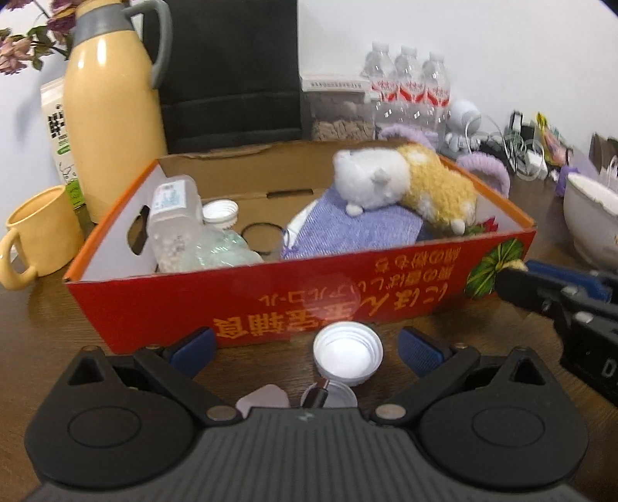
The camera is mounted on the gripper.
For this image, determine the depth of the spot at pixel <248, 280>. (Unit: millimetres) 143 millimetres.
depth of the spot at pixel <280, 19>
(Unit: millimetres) 319 millimetres.
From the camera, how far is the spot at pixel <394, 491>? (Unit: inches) 1.4 inches.
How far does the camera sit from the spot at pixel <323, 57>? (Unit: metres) 0.458 metres.
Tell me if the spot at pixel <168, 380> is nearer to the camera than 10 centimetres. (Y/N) Y.
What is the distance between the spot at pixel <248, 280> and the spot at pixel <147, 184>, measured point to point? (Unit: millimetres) 202 millimetres.
